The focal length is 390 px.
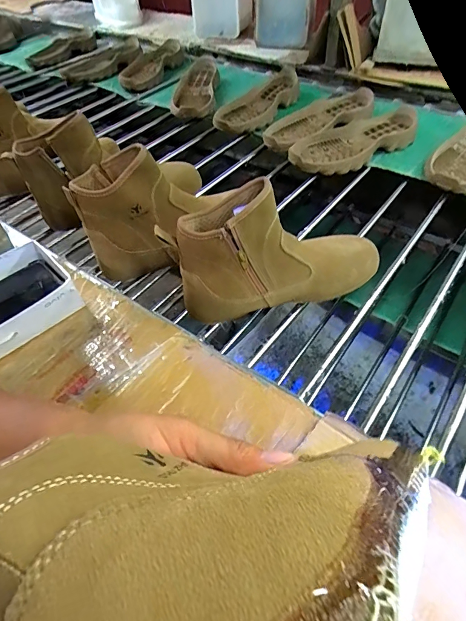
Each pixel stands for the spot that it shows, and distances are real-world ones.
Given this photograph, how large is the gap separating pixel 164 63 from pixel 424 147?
714 millimetres

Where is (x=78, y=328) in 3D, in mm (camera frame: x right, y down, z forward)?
(-181, 21, 462)

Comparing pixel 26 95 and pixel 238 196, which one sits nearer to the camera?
pixel 238 196

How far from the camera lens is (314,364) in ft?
3.352

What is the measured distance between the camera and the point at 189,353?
0.424 meters

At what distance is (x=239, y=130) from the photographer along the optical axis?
80.8 centimetres

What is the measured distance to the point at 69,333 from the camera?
459mm

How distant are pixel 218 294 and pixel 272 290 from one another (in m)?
0.065

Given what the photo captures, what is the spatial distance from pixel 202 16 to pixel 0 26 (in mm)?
547

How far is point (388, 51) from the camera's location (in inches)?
35.01

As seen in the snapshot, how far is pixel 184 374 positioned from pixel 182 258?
0.126 meters

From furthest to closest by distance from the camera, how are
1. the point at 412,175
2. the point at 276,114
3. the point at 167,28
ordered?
the point at 167,28 → the point at 276,114 → the point at 412,175

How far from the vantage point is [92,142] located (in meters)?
0.552

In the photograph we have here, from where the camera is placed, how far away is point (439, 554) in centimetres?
29.2

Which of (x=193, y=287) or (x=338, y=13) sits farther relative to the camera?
(x=338, y=13)

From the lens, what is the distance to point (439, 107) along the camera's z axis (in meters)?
0.874

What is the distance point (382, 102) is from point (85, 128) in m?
0.693

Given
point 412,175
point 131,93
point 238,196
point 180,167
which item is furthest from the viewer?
point 131,93

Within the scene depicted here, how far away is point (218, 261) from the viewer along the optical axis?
428 mm

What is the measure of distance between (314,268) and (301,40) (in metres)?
0.893

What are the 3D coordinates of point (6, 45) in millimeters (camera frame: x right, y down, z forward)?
(-641, -751, 1113)

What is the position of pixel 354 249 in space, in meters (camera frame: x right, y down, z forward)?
(0.152, -0.076, 0.490)

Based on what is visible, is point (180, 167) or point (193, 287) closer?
point (193, 287)
